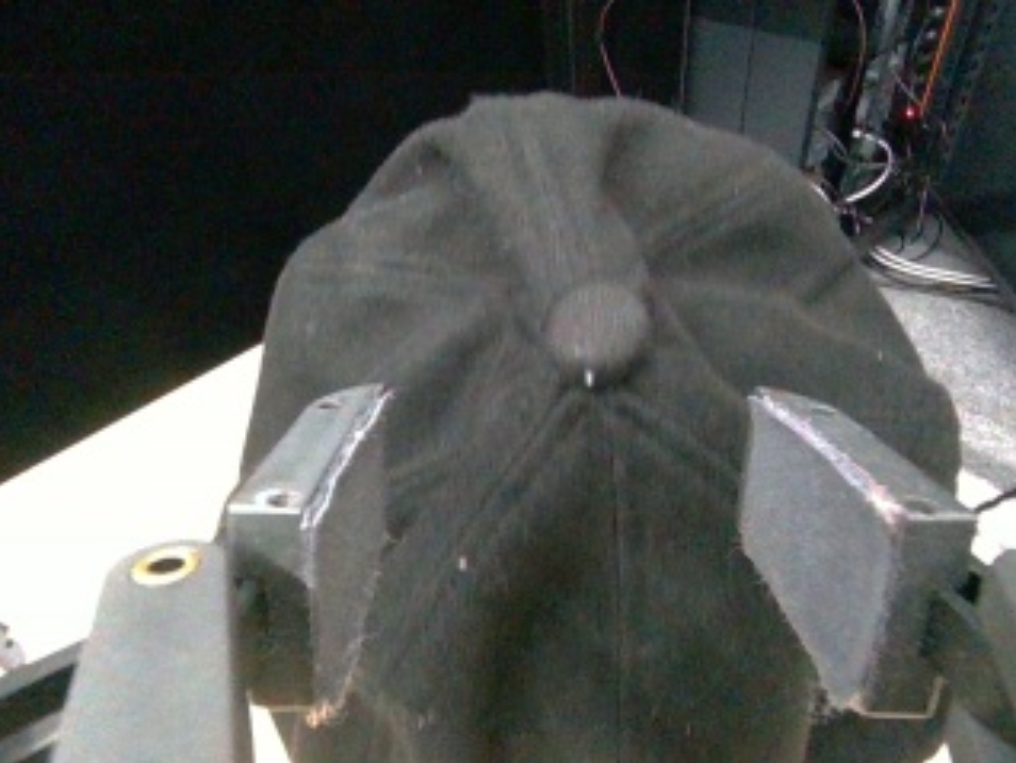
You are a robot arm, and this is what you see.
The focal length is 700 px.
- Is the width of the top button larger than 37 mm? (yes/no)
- No.
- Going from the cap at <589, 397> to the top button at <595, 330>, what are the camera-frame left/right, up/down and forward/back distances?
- Right: 1 mm, up: 13 mm, back: 0 mm.
